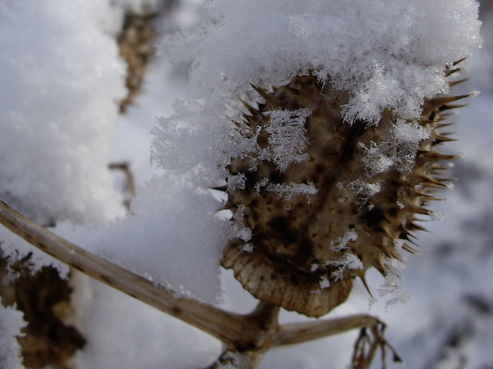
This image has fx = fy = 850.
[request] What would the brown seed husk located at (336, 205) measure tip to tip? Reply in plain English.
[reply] Roughly 4.0 centimetres.
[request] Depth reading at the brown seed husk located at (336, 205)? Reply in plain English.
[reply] It's about 11.5 centimetres away.
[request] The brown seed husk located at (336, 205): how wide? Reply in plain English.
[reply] Around 2.7 centimetres across.
